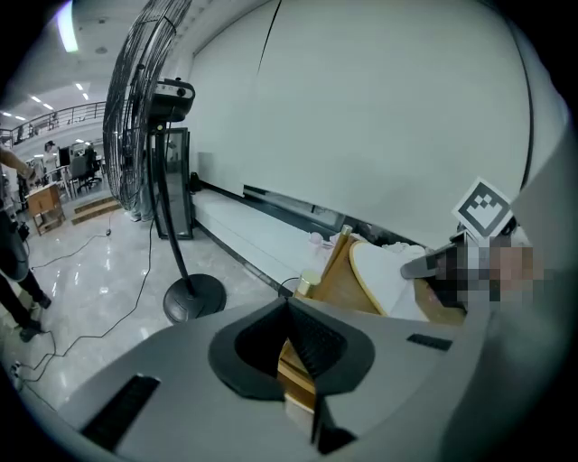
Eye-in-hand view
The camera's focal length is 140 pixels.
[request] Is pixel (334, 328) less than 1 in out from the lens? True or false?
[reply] False
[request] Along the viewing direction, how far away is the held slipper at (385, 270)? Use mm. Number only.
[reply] 199
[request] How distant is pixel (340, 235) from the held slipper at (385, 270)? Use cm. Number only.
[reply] 14.9
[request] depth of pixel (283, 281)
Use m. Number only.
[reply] 0.849
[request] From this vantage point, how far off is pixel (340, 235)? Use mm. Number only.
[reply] 333
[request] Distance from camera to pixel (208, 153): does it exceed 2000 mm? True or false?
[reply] False
